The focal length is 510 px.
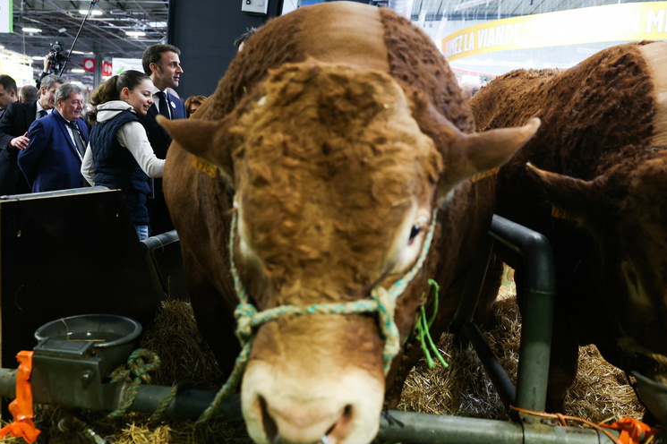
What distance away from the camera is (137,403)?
1785mm

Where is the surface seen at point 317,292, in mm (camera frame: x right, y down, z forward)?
(-40, 172, 1244)

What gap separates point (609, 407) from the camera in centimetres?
300

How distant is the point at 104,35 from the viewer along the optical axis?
27832 mm

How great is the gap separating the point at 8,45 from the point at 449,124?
35.7m

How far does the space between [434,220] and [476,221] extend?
0.81 m

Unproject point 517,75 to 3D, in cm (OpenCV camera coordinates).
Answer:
(136, -108, 384)

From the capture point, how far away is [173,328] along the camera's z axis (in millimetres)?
3074

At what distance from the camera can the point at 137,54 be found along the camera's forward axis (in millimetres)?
33027

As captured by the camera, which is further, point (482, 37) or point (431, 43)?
point (482, 37)

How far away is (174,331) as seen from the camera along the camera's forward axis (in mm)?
3019

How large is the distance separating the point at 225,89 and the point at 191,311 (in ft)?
5.97

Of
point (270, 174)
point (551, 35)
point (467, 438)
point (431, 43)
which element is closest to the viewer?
point (270, 174)

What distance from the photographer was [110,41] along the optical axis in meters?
29.4

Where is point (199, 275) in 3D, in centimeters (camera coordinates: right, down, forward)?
(-65, 26, 245)

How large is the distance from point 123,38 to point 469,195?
1179 inches

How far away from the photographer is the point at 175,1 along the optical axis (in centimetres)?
618

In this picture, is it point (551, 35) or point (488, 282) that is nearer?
point (488, 282)

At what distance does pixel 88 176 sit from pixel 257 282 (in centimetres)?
282

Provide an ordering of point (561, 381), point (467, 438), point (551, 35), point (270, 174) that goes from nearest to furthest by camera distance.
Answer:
point (270, 174) → point (467, 438) → point (561, 381) → point (551, 35)

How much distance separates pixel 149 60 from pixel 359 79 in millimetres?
3332

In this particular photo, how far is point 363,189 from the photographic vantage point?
1241mm

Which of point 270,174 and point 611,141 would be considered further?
point 611,141
